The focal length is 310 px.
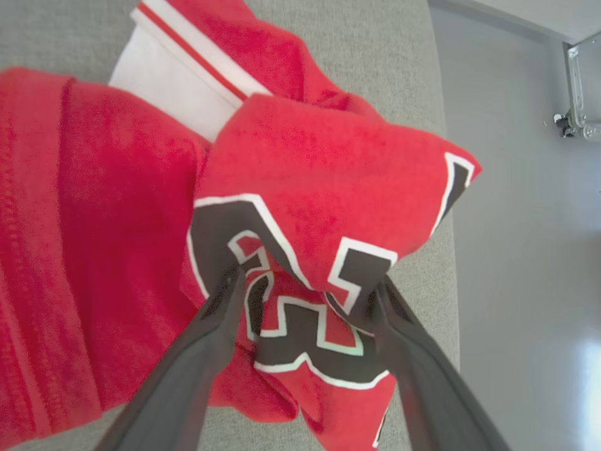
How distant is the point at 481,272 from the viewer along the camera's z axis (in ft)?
2.186

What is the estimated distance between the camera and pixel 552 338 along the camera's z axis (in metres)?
0.728

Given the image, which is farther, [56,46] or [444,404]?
[56,46]

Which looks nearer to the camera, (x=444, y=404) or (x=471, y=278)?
(x=444, y=404)

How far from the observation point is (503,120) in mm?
727

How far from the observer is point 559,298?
2.465ft

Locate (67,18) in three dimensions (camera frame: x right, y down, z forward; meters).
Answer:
(-0.115, -0.102, 0.154)

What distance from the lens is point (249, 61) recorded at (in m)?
0.164

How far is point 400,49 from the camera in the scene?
236 mm

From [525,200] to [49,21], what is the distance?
0.888 m

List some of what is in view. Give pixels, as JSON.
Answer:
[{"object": "garment", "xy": [89, 220]}]

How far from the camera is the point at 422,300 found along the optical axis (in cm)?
20.2

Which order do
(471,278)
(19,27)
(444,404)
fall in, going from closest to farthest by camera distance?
(444,404), (19,27), (471,278)

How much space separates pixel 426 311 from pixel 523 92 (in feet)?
2.696

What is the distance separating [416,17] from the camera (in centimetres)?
25.5

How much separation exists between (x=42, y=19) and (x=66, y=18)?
11mm

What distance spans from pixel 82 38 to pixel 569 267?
103.9 centimetres

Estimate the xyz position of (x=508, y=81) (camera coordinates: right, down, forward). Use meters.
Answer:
(0.496, -0.344, 0.744)
